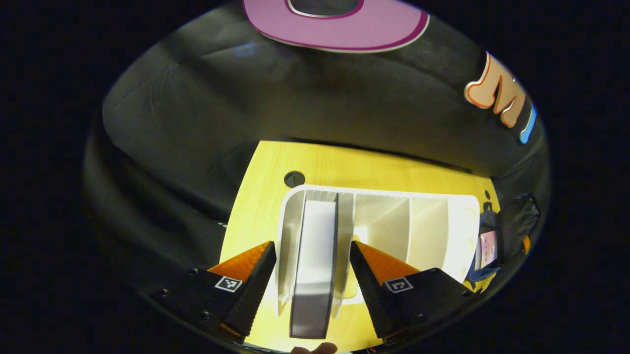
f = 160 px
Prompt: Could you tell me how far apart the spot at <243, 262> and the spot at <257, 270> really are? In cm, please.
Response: 1.5 cm.

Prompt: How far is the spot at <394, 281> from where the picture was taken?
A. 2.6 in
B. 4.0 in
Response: A

